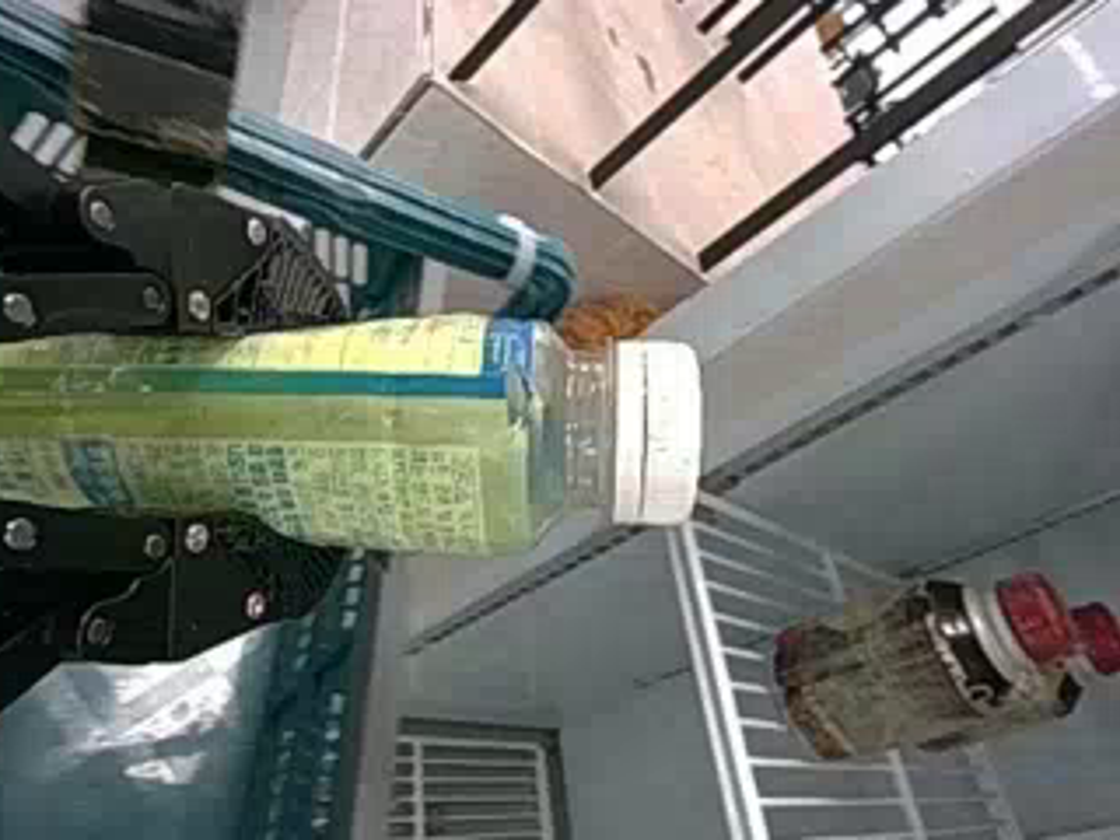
The bottle near [414, 432] is at a depth of 0.147 meters.
The white cap is at a depth of 0.162 meters.
For the white cap, the width is 0.017 meters.
The longest side of the white cap is approximately 0.039 meters.
